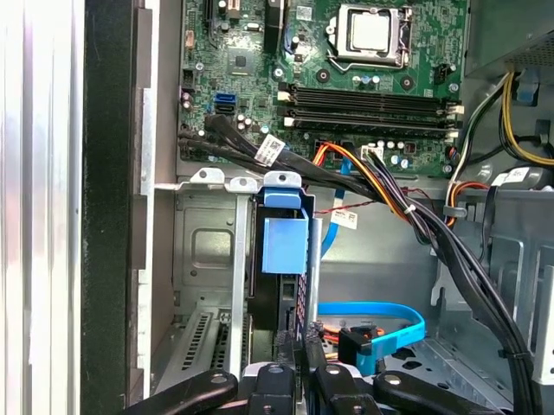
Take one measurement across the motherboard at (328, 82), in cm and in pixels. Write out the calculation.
Physical size ≈ 24.0 cm
Endpoints: (182, 77), (459, 88)
Apparent size = √((459 − 182)² + (88 − 77)²) = 277 px
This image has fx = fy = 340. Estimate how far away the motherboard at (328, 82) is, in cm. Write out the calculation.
Distance = focal length × physical size ÷ apparent size = 340 × 24.0 ÷ 277 = 29.5 cm
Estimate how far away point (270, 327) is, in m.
0.168
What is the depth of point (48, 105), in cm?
29.8
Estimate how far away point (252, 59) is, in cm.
28.7
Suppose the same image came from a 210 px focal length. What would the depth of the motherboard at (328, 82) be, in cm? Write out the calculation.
Distance = focal length × physical size ÷ apparent size = 210 × 24.0 ÷ 277 = 18.2 cm
